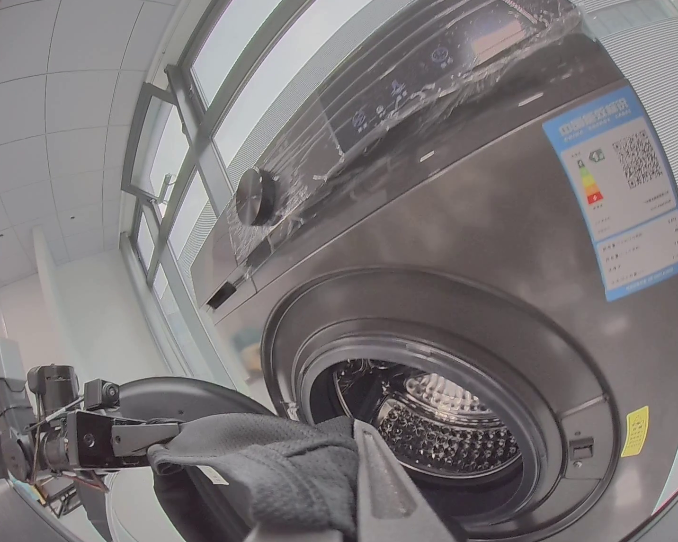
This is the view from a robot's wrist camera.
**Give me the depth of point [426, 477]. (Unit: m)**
0.306 m

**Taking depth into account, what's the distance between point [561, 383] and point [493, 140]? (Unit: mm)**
172 mm

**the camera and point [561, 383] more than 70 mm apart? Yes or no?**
yes

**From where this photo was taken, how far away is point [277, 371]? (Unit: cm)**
34.3 cm

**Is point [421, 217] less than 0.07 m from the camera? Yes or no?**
no

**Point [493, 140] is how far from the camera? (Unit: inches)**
4.7 in

